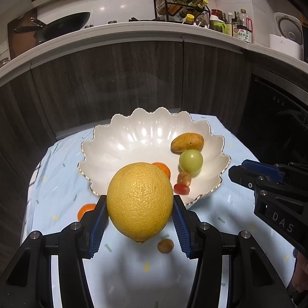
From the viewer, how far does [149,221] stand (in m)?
0.086

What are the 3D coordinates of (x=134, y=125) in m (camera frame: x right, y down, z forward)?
(-0.050, -0.074, 0.365)

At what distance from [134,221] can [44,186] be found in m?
0.291

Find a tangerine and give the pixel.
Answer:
[86,210]

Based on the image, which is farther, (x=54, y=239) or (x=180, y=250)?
(x=180, y=250)

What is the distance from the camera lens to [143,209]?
87 mm

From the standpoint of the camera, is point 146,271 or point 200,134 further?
point 200,134

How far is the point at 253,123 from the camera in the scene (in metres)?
0.666

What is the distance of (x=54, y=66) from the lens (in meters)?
0.362

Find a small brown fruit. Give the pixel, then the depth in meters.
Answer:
(165, 245), 0.176 meters

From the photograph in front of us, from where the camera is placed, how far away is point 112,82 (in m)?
0.487

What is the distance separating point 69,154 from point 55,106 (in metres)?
0.276

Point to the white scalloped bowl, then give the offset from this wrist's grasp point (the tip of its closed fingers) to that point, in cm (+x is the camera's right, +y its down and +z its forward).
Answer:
[122,142], offset (-6.3, -7.0, 22.1)

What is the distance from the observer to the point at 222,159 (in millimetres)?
250

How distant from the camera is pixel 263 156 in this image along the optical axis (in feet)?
2.151

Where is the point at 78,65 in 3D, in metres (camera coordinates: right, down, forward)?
(-0.259, -0.324, 0.396)

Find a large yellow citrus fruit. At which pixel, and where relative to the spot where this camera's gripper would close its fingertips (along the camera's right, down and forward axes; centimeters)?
[140, 201], offset (0.5, -1.1, -3.9)

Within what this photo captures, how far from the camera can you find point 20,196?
559 mm

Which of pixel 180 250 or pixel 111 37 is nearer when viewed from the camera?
pixel 180 250

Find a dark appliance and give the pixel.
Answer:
(284, 123)

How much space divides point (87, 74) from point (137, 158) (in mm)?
377

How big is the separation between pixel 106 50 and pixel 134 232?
543 millimetres
